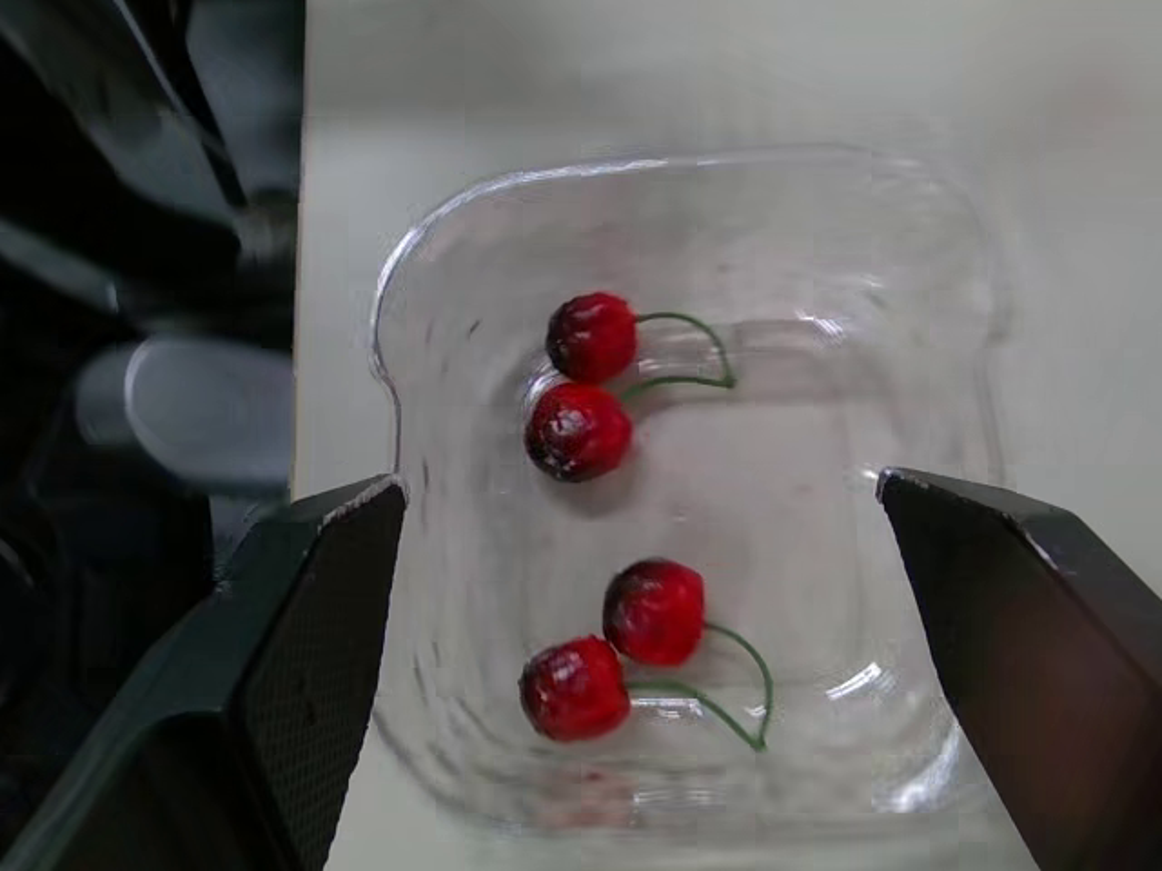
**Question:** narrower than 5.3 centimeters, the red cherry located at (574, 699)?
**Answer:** yep

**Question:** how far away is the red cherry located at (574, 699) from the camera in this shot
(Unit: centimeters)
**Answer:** Maybe 20 centimeters.

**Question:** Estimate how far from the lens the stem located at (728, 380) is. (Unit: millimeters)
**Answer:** About 237 millimeters from the camera.

